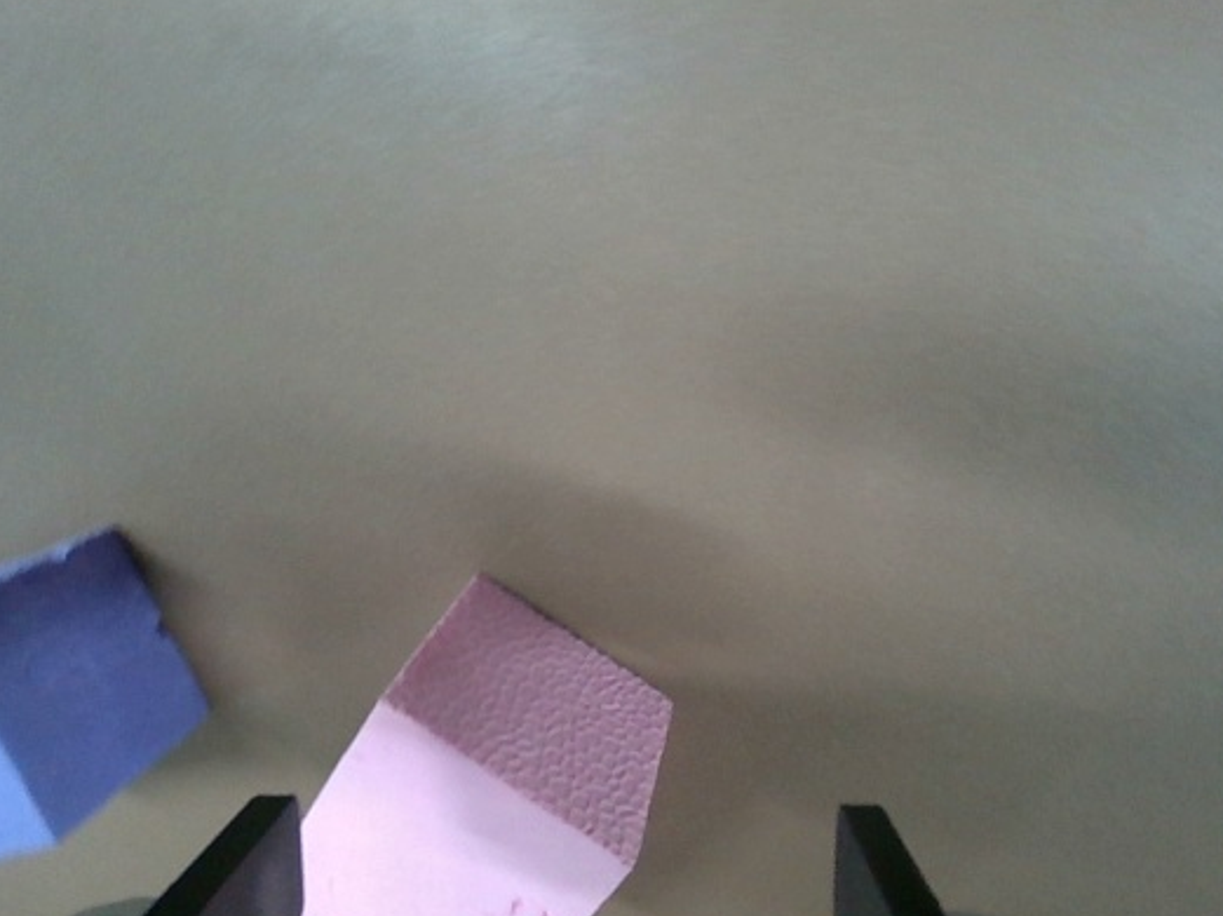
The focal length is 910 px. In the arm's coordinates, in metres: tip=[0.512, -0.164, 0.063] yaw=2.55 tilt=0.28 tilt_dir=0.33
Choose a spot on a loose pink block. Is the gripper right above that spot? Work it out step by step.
Loose pink block: at (491, 839)
Going straight down, the gripper lands at: (600, 764)
Offset right in the image ≈ -0.019 m
Offset up in the image ≈ -0.009 m
Image right, in the arm's axes = (cos(yaw), sin(yaw)) = (cos(2.55), sin(2.55)) = (-0.830, 0.558)
Image up, in the arm's axes = (-sin(yaw), cos(yaw)) = (-0.558, -0.830)
Move = offset right · image right + offset up · image up = -0.019 · (-0.830, 0.558) + (-0.009) · (-0.558, -0.830) = (0.021, -0.003) m
New position = tip + move = (0.512, -0.164) + (0.021, -0.003) = (0.533, -0.167) m
Length of the move = √(0.021² + (-0.003)²) = 0.021 m
Lined up (within 0.02 m)? 0.021 ≥ 0.02, so no
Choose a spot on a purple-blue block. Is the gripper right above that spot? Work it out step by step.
Purple-blue block: at (24, 696)
Going straight down, the gripper lands at: (600, 764)
Offset right in the image ≈ -0.136 m
Offset up in the image ≈ 0.006 m
Image right, in the arm's axes = (cos(yaw), sin(yaw)) = (cos(2.55), sin(2.55)) = (-0.830, 0.558)
Image up, in the arm's axes = (-sin(yaw), cos(yaw)) = (-0.558, -0.830)
Move = offset right · image right + offset up · image up = -0.136 · (-0.830, 0.558) + 0.006 · (-0.558, -0.830) = (0.110, -0.081) m
New position = tip + move = (0.512, -0.164) + (0.110, -0.081) = (0.622, -0.245) m
Length of the move = √(0.110² + (-0.081)²) = 0.137 m
Lined up (within 0.02 m)? 0.137 ≥ 0.02, so no
